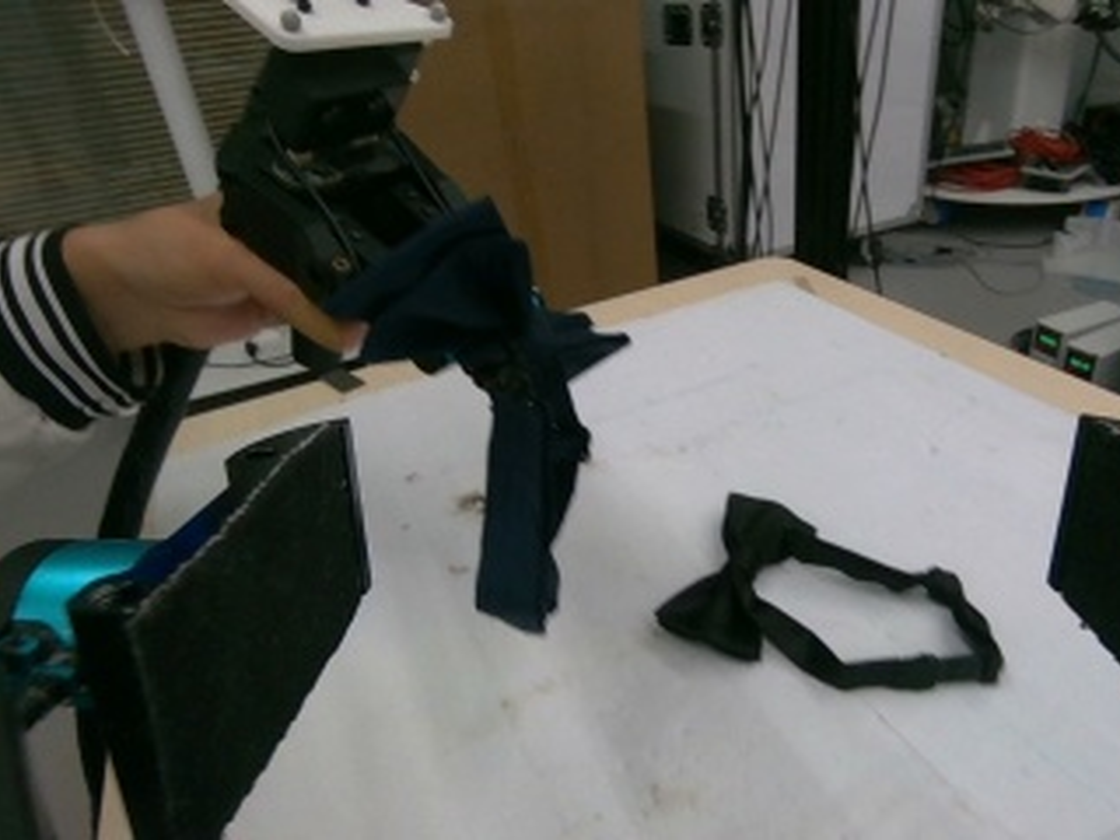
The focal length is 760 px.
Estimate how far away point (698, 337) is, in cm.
59.7
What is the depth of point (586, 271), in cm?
211.1
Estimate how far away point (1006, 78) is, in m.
2.693
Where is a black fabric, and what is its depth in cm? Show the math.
Location: (715, 614)
Edges: (723, 568), (996, 677)
Size in pixels = √((996 - 723)² + (677 - 568)²) = 294 px
True size ≈ 11.5 cm
Depth = focal length · true size / size in pixels = 760 · 11.5 / 294 = 29.7 cm
